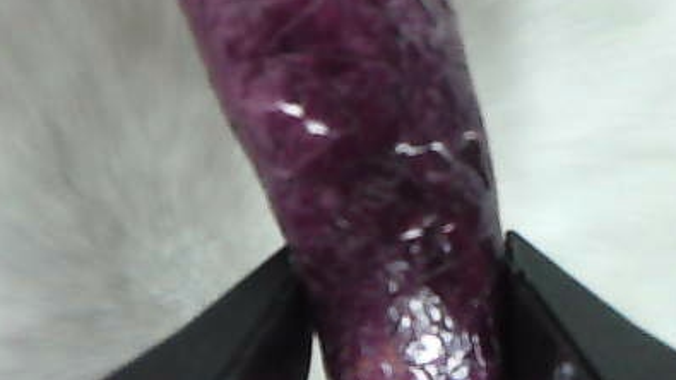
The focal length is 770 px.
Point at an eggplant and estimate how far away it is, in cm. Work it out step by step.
Pixel: (363, 187)
Opposite edges: (267, 193), (480, 117)
Size in the image = √((480 − 267)² + (193 − 117)²) = 226 px
Actual size ≈ 3.0 cm
Depth = focal length × actual size ÷ size in the image = 770 × 3.0 ÷ 226 = 10.2 cm
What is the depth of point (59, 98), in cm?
17.3
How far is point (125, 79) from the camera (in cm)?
17.6
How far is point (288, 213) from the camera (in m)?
0.10
